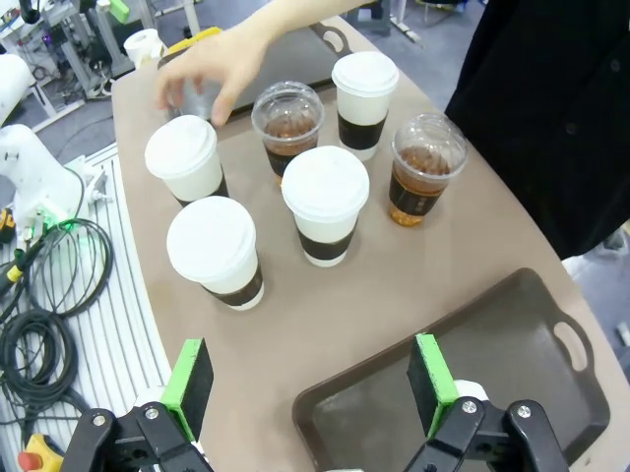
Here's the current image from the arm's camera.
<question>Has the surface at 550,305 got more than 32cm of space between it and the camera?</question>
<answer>Yes</answer>
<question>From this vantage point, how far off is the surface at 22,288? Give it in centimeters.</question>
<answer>Around 59.5cm.</answer>
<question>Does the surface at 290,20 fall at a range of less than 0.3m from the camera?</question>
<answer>No</answer>
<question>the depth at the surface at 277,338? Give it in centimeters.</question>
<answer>Around 44.8cm.</answer>
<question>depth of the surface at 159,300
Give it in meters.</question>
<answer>0.471m.</answer>
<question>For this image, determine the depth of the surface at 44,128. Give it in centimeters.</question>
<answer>About 190.6cm from the camera.</answer>
